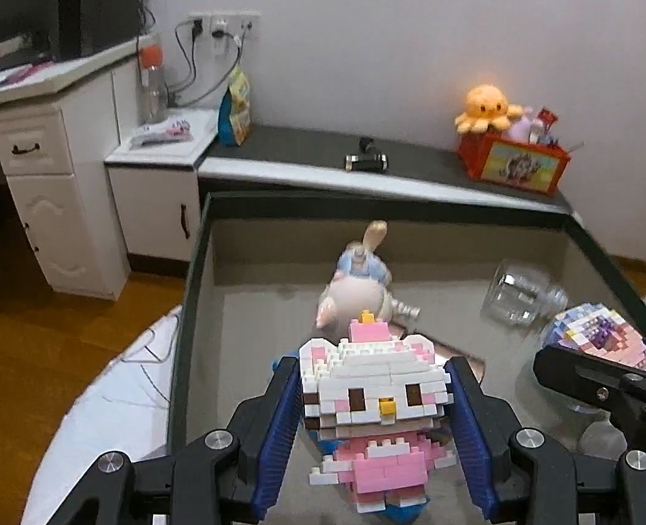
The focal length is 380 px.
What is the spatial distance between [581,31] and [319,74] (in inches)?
36.38

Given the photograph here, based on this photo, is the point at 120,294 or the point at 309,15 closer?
the point at 309,15

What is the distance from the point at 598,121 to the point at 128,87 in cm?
164.0

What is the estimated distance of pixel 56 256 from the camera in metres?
0.988

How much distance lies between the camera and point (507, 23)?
932 mm

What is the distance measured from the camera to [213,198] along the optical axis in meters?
0.221

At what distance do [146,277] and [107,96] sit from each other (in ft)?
2.008

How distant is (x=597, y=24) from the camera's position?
2.797 feet

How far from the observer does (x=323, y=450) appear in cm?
16.2

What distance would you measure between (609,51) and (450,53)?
0.620 meters

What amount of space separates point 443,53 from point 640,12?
81.6 centimetres

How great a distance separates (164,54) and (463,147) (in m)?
1.072

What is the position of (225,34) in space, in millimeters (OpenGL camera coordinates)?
(-330, 719, -1024)

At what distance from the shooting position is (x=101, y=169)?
931 millimetres

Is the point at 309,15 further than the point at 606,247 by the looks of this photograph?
No

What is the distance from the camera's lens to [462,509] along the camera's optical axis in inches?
5.62

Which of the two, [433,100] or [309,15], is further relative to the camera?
[433,100]

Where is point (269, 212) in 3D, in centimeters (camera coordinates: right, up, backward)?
(-3.3, 3.1, -23.4)

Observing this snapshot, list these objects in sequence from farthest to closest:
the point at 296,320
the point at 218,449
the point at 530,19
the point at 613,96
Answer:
the point at 613,96 > the point at 530,19 > the point at 296,320 > the point at 218,449

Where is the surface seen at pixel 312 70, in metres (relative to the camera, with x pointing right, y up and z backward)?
(-0.049, 0.615, -1.113)

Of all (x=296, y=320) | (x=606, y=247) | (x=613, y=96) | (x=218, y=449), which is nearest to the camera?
(x=218, y=449)

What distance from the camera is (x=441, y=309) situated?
24.2 cm

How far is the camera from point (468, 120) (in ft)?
3.408
